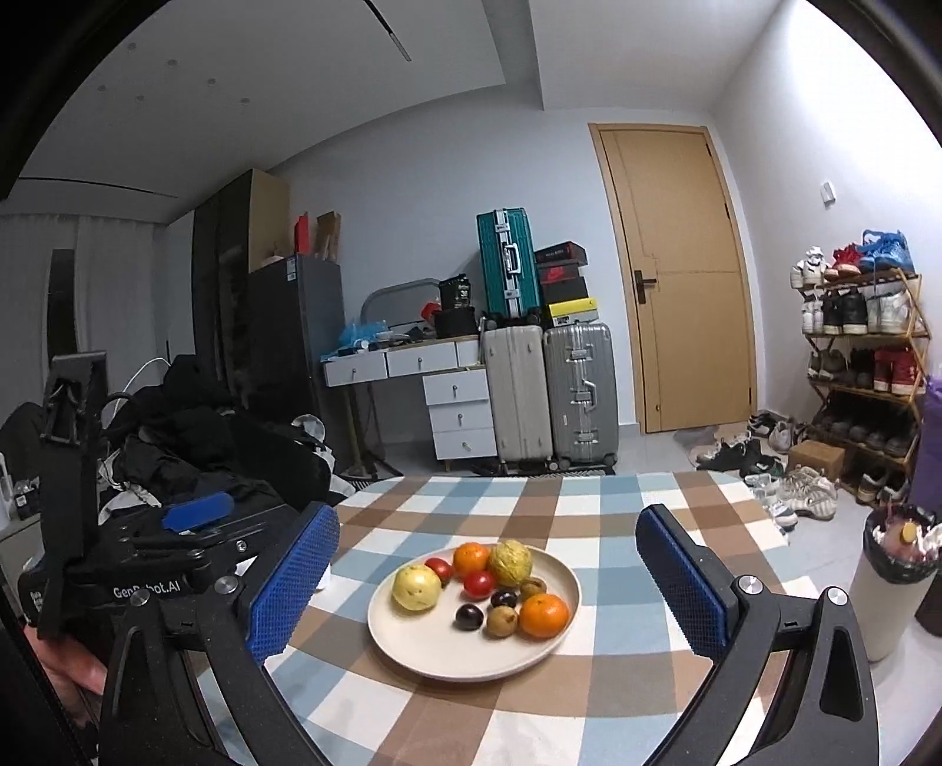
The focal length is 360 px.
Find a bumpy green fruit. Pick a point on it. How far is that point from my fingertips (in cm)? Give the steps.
Where the fingertips would meet: at (490, 506), depth: about 12.9 cm
Bumpy green fruit: at (510, 562), depth: about 35.7 cm
Ahead = object depth - fingertip depth = 35.7 - 12.9 = 22.8 cm
Right of the fingertips: about 2.4 cm
Down from the fingertips: about 12.7 cm
Total distance = sqrt(ahead^2 + right^2 + down^2) = sqrt(22.8^2 + 2.4^2 + 12.7^2) = 26.2 cm
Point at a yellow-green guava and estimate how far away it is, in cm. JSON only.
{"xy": [416, 588], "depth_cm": 31.9}
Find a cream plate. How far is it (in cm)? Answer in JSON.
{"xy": [435, 648], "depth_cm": 28.2}
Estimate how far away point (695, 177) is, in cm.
200.4
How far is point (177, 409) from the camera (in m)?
0.65
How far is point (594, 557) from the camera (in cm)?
40.8
